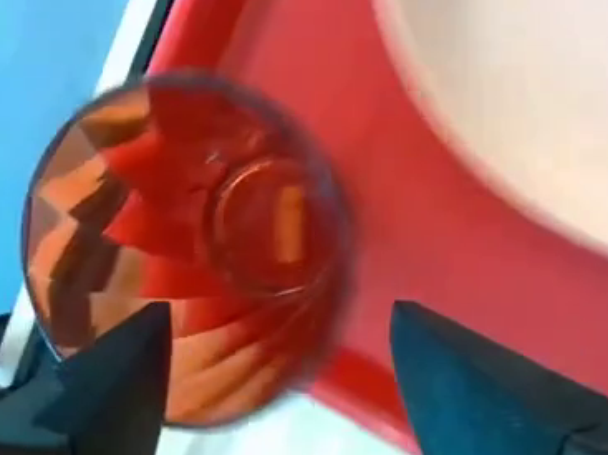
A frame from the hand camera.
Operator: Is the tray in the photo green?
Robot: No, the tray is red.
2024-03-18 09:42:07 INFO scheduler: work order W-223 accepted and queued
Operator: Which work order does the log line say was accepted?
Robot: The work order accepted was W-223.
Operator: Is the gripper lined up with the cup at 186,239 to within 0.01 m?
Robot: No
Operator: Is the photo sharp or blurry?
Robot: The photo is rather blurry, with soft edges throughout.
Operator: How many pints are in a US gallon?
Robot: Eight pints
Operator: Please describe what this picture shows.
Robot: A clear round cup or glass with red and orange reflections sits over the edge of a red tray, with part of a white round object at the upper right and dark gripper fingers at the bottom.
